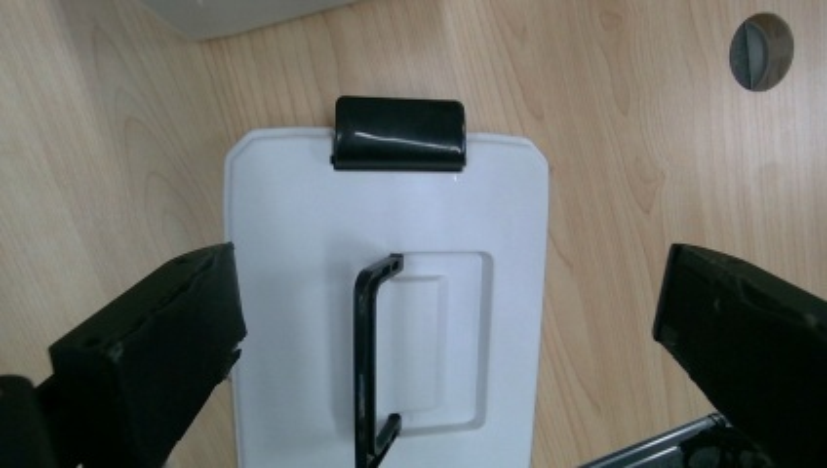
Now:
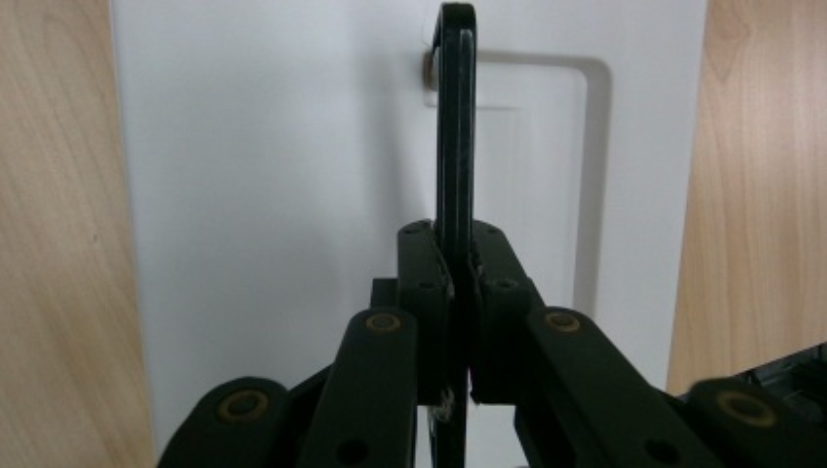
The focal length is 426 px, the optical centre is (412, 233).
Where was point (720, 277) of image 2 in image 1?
[656, 354]
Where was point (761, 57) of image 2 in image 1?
[675, 193]
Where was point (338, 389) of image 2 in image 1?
on the gripper
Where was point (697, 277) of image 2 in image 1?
[637, 355]
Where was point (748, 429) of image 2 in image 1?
on the gripper
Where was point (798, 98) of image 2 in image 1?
[706, 219]
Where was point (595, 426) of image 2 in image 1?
on the gripper
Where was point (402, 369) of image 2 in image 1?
on the gripper
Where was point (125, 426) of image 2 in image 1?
out of view
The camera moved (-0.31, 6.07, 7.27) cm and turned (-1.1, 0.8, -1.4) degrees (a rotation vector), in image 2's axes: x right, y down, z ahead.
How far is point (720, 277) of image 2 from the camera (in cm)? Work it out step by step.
In image 1: (656, 354)
Lens distortion: small
Without the rotation = (656, 354) rotated by (1.1, -0.8, 1.4) degrees = (644, 350)
Shift in x = 644 − 720 = -76 px
Pixels from centre = 644 − 412 = 232 px
Depth = (focal length × move right − pixels from centre × move ahead) ÷ shift = (426 × (-0.31) − 232 × 7.27) ÷ (-76) = (-132.06 − 1686.64) ÷ (-76) = -1818.7 ÷ (-76) = 23.9 cm
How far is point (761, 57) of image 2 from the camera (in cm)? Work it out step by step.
In image 1: (675, 193)
Lens distortion: small
Without the rotation = (675, 193) rotated by (1.1, -0.8, 1.4) degrees = (668, 191)
Shift in y = 191 − 57 = 134 px
Pixels from centre = 191 − 233 = -42 px
Depth = (focal length × move down − pixels from centre × move ahead) ÷ shift = (426 × 6.07 − (-42) × 7.27) ÷ 134 = (2585.82 − (-305.34)) ÷ 134 = 2891.16 ÷ 134 = 21.6 cm
